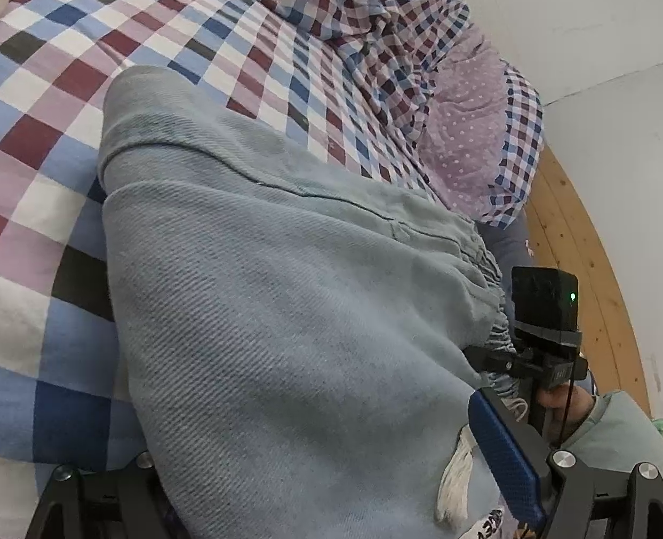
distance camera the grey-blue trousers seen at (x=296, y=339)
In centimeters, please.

About 8.6 cm

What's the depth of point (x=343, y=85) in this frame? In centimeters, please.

About 41.6 cm

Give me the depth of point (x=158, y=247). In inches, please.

About 2.8 in

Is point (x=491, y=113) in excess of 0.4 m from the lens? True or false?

True

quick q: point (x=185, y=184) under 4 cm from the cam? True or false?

False

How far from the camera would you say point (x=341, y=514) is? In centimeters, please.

About 8.0 cm

